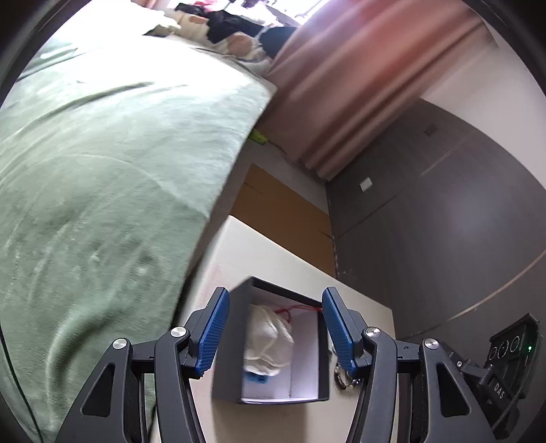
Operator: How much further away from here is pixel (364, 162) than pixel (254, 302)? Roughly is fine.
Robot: 118 cm.
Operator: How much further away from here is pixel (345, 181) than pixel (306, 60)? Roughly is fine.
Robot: 51 cm.
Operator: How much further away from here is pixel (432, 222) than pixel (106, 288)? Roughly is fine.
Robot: 60 cm.
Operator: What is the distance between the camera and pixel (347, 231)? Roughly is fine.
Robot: 124 cm.
